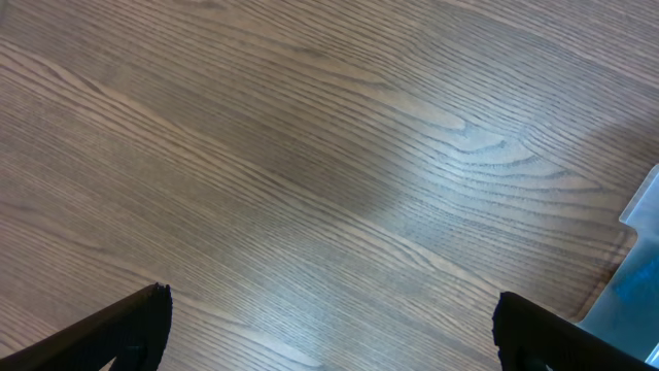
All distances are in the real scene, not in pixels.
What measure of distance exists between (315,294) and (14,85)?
15.25 inches

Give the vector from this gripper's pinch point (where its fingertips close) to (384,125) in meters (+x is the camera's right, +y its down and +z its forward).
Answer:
(0.051, -0.091, 0.219)

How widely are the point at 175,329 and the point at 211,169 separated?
18.6 centimetres

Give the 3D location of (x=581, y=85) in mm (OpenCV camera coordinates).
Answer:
(219, -89, 290)

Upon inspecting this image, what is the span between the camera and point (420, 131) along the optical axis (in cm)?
31.1

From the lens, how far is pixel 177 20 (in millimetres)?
324

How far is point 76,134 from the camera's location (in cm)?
35.2

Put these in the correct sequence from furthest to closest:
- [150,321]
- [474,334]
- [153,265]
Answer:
[153,265], [474,334], [150,321]

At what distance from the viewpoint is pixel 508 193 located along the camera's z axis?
0.31 m

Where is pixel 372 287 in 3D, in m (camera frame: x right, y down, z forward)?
(0.041, 0.101, 0.337)

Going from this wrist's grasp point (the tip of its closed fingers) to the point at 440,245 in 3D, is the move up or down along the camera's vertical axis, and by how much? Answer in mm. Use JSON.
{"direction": "down", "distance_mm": 24}

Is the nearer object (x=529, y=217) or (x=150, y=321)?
(x=150, y=321)

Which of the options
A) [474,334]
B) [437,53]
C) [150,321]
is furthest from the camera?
[474,334]

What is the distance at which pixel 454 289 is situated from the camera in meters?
0.33

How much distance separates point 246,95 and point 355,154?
12.1 cm

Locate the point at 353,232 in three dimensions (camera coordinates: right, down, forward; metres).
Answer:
(0.022, 0.045, 0.331)

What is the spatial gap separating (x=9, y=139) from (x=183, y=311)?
10.49 inches

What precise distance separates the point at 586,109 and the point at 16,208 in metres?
0.59

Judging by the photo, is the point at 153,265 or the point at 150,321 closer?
the point at 150,321

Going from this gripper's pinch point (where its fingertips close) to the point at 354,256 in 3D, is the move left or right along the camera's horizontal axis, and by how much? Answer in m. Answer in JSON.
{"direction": "right", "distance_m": 0.024}

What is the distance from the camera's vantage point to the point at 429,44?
0.987 ft

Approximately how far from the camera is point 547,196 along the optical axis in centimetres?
30.6

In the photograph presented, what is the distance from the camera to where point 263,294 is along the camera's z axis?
35.1cm

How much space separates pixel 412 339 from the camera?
33.9 cm

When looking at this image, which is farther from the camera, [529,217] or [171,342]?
[171,342]

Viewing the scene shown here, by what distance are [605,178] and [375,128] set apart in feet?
0.70

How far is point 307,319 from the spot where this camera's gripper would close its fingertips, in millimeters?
277
